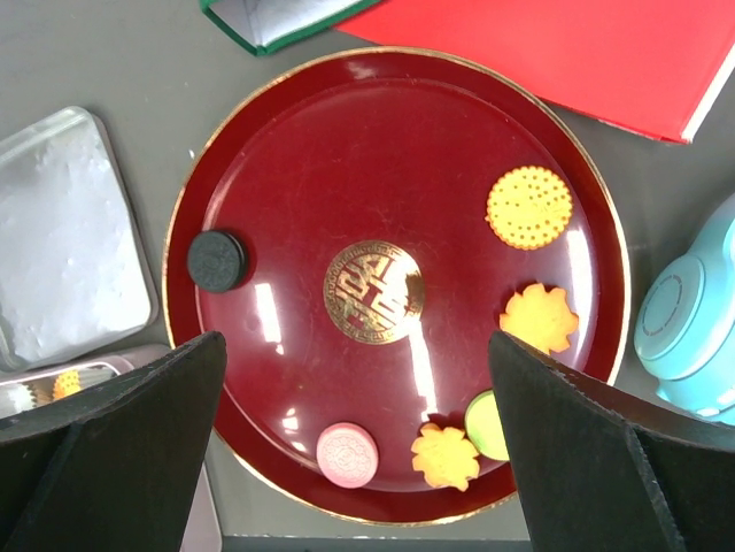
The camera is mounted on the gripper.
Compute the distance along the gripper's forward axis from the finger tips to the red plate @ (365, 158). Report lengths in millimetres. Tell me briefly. 173 mm ahead.
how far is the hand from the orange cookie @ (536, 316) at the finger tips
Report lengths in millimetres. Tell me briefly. Around 153 mm to the orange cookie @ (536, 316).
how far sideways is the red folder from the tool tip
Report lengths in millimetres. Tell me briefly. Around 148 mm to the right.
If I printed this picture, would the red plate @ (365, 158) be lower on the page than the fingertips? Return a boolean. False.
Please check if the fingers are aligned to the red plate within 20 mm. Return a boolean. False
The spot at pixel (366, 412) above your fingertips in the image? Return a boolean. False.
